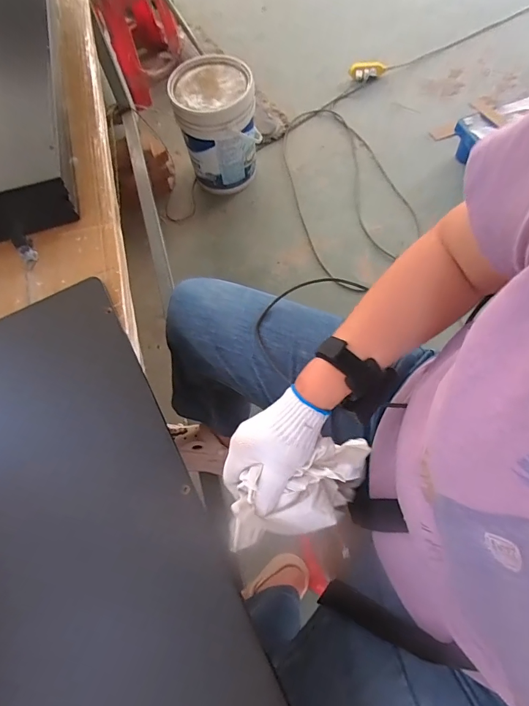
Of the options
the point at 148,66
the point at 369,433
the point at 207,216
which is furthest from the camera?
the point at 148,66

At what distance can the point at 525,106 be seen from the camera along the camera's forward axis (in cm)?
165.2

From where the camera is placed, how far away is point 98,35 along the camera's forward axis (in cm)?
144.7

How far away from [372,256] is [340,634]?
135.8 centimetres

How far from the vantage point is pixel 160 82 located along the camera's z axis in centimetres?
203.9

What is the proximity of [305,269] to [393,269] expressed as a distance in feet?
3.924

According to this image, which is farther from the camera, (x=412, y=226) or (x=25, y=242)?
(x=412, y=226)

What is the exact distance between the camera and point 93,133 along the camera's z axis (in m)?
0.639

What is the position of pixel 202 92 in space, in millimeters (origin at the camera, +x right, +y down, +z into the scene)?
(-239, -1011, 1476)

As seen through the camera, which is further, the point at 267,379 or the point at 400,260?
the point at 267,379

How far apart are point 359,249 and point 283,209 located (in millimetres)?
352

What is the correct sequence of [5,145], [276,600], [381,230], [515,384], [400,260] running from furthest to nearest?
[381,230]
[5,145]
[276,600]
[400,260]
[515,384]

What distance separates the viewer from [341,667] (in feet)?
1.318

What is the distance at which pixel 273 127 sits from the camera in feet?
6.272

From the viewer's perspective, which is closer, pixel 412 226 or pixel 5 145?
pixel 5 145

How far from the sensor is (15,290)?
0.519 m

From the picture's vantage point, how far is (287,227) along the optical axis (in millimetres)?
1544

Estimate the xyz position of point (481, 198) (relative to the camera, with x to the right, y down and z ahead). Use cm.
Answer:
(14.9, -10.6, 26.0)

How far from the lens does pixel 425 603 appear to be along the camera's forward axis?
340 mm

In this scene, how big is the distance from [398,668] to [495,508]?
0.301 metres

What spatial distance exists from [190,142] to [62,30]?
2.446 ft

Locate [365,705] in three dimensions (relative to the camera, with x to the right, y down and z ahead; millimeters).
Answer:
(101, 352, 380)

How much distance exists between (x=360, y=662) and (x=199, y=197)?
5.943 feet
